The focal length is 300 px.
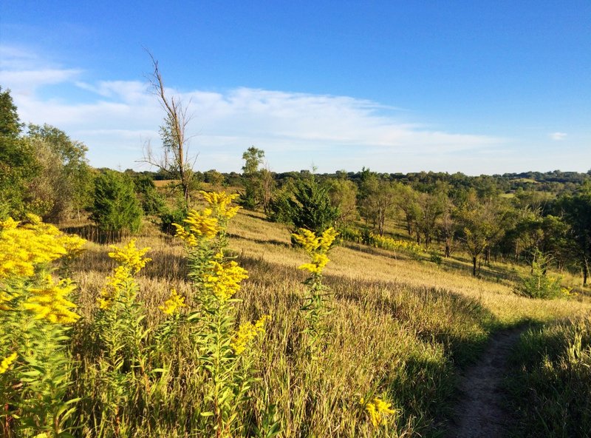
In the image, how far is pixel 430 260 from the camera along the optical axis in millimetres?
29453

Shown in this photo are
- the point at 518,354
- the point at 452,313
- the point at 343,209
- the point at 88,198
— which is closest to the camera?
the point at 518,354

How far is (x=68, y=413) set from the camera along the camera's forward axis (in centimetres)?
185

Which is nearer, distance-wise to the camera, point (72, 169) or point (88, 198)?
point (88, 198)

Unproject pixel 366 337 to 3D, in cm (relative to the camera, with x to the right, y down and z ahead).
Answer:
(105, 175, 446)

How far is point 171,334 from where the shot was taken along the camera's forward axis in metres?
3.09

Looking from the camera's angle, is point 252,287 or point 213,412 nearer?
point 213,412

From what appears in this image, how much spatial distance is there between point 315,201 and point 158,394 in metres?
18.4

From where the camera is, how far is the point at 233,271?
8.32 feet

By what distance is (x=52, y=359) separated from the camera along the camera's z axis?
1.88 meters

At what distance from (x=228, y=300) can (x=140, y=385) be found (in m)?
1.07

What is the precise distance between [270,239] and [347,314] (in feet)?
63.6

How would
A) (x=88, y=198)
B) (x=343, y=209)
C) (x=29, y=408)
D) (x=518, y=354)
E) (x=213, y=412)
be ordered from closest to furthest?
(x=29, y=408), (x=213, y=412), (x=518, y=354), (x=88, y=198), (x=343, y=209)

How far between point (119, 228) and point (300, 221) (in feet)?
36.8

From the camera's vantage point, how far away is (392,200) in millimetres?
46938

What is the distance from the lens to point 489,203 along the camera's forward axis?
130 ft

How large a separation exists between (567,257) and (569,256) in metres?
0.19

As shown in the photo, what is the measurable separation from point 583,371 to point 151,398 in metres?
5.12

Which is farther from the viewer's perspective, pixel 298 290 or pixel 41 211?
pixel 41 211

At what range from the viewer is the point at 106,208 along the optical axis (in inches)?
672

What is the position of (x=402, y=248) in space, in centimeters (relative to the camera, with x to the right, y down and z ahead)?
(1242, 337, 3500)

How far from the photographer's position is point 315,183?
21.2 m

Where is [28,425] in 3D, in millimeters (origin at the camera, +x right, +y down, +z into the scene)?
(-1514, 1170, 1717)
